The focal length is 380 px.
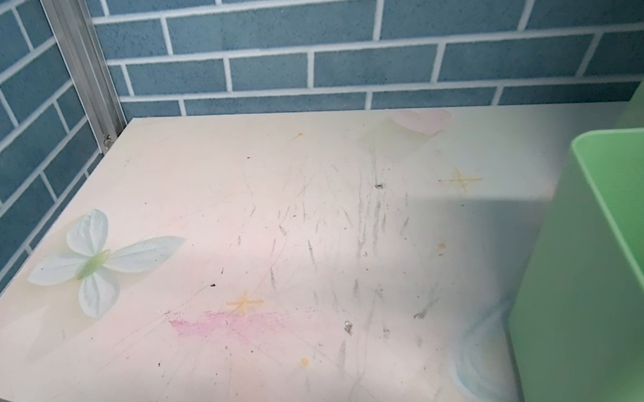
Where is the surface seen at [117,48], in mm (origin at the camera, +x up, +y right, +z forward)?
(170, -245, 435)

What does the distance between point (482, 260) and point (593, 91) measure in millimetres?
275

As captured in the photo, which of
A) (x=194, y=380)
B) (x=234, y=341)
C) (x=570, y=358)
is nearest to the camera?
(x=570, y=358)

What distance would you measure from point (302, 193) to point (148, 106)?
278 mm

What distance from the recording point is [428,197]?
1.064 ft

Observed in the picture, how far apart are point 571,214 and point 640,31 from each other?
341mm

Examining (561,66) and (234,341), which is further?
(561,66)

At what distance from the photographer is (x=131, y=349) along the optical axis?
0.669 feet

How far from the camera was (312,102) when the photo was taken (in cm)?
47.1

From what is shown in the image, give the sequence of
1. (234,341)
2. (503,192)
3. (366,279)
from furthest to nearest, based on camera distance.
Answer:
(503,192)
(366,279)
(234,341)

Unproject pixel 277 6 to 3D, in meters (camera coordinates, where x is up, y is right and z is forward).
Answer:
(0.182, -0.052, 0.416)

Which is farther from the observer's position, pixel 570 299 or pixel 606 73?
pixel 606 73

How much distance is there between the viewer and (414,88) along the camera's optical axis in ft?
1.499

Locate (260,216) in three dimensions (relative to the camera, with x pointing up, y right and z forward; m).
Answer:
(-0.013, -0.052, 0.304)

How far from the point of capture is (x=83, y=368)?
0.627ft

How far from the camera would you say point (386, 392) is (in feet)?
0.642

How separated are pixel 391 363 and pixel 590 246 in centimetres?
10.2

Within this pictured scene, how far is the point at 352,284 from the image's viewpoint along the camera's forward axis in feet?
0.825

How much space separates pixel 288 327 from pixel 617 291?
0.147 m

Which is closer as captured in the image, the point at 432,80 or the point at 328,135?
the point at 328,135

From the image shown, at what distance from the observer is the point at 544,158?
1.211ft

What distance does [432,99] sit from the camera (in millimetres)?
463

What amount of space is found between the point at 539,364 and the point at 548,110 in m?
0.311
